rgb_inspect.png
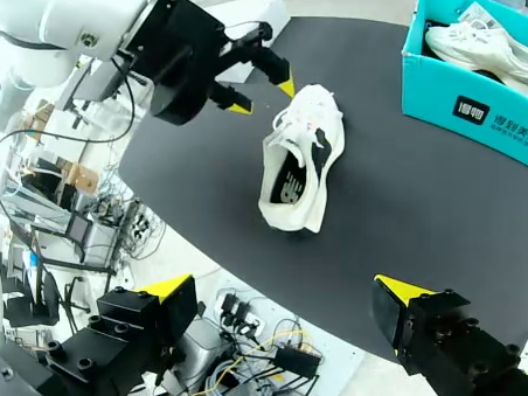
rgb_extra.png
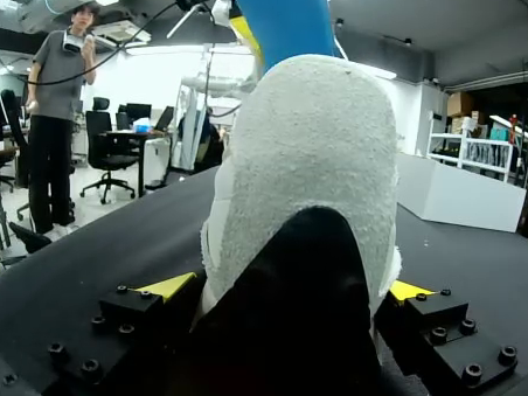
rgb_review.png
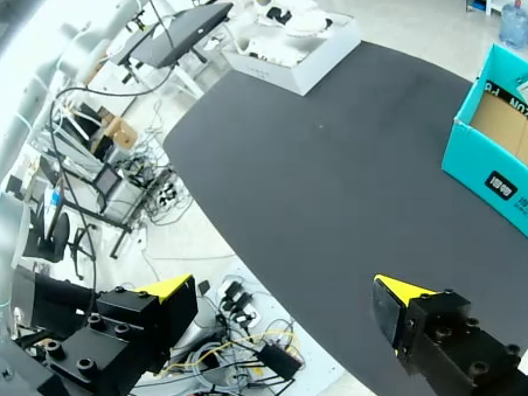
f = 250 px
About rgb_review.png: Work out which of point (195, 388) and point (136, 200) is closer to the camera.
point (195, 388)
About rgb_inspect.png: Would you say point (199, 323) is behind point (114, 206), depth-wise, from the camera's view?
no
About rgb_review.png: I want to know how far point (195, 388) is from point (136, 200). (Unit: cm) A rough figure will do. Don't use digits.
one hundred fifty-six centimetres
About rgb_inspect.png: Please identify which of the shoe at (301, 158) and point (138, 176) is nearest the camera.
the shoe at (301, 158)
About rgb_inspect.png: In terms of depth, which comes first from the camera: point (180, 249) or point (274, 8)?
point (274, 8)
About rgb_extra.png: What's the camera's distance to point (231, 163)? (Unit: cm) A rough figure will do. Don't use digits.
eight centimetres
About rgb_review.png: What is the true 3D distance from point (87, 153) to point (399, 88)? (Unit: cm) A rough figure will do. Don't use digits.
two hundred twenty-nine centimetres
